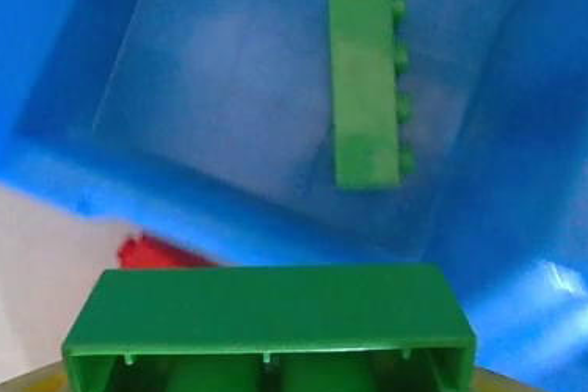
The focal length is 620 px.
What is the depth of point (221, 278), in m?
0.08
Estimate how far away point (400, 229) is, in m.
0.21
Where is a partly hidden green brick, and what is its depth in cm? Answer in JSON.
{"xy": [364, 8], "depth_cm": 18.7}
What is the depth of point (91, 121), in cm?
22.4
